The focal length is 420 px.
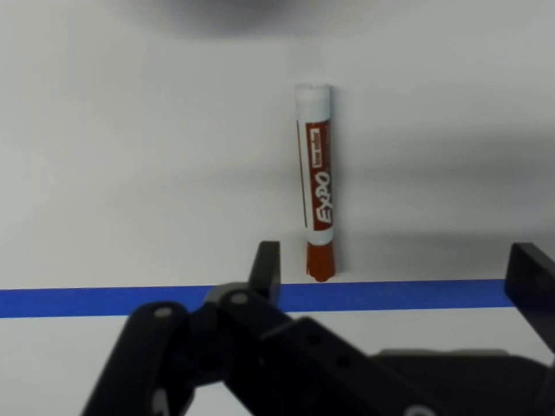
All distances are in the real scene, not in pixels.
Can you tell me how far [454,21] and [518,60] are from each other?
42 mm

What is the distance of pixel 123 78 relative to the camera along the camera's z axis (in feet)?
0.769

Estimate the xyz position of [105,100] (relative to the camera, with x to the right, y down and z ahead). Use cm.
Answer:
(-9.3, -5.9, 24.0)

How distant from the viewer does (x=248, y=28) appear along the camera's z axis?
0.719 ft

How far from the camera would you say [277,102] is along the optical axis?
23.5 cm

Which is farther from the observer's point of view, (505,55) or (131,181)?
(131,181)

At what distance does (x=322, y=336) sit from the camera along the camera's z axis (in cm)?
9.2

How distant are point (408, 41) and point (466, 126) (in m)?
0.059

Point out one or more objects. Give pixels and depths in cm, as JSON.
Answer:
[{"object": "sharpie", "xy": [317, 185], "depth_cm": 24.5}, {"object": "table", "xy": [430, 202], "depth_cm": 25.7}]

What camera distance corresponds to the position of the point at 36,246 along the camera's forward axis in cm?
28.5

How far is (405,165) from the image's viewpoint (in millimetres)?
247

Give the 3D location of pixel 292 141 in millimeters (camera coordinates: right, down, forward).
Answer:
(9, -38, 244)

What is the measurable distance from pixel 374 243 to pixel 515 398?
194mm

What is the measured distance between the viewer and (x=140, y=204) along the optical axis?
0.267m

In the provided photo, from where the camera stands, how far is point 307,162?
24.0 centimetres

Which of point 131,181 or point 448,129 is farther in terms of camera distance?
point 131,181

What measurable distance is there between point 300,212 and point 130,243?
111 millimetres

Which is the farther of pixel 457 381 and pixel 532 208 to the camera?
pixel 532 208
